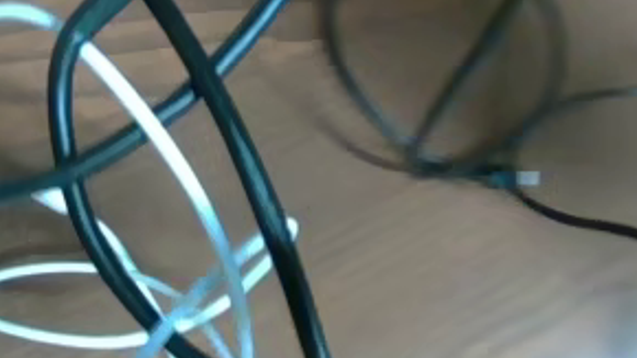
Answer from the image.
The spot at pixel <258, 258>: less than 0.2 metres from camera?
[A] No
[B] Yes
[A]
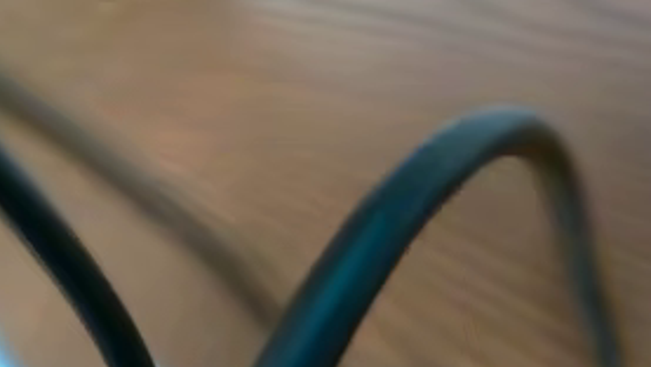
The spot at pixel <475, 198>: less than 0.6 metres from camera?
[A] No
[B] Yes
[B]
